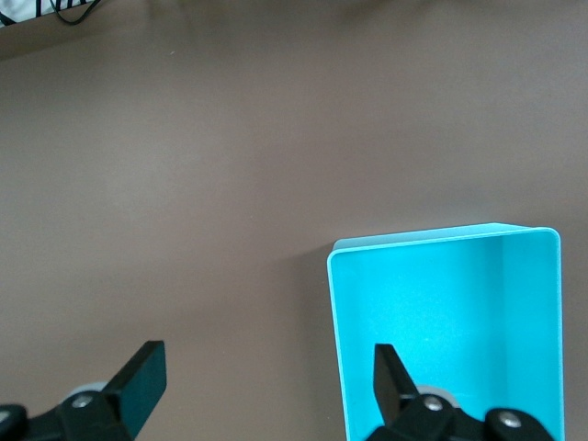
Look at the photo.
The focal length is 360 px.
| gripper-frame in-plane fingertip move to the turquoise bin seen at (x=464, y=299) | 235 mm right, then 77 mm down. |
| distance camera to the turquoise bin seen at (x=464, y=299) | 467 mm. |
